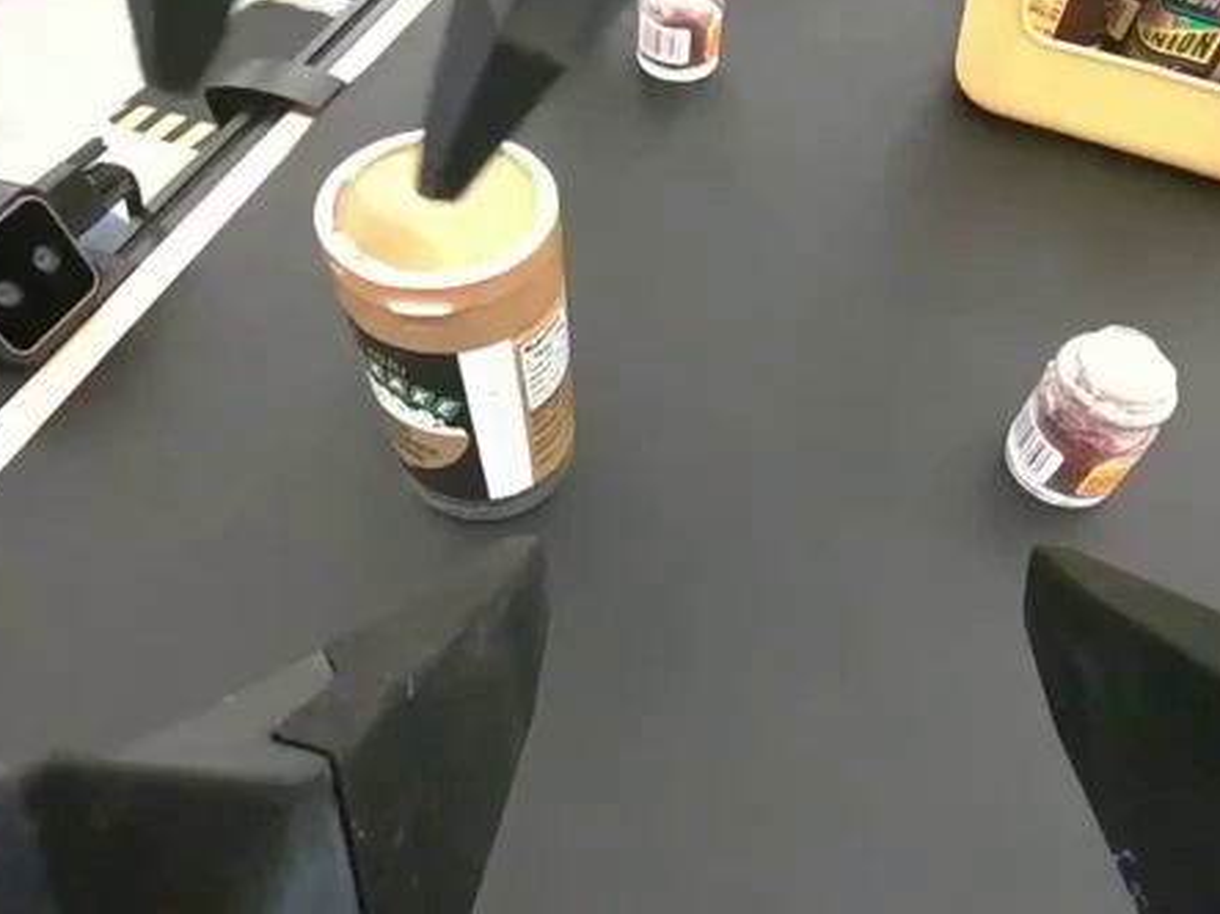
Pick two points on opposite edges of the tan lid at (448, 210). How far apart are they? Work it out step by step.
Physical span ~ 5.6 cm
Opposite edges: (318, 210), (554, 210)
Apparent span = 554 - 318 = 236 px
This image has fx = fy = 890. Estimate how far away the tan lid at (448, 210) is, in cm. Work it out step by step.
Distance = focal length * physical span / apparent span = 890 * 5.6 / 236 = 21.1 cm
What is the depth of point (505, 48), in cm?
15.3
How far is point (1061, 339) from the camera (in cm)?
36.1
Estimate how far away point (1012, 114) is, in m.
0.437
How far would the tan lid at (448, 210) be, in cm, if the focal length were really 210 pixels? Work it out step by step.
Distance = focal length * physical span / apparent span = 210 * 5.6 / 236 = 5.0 cm
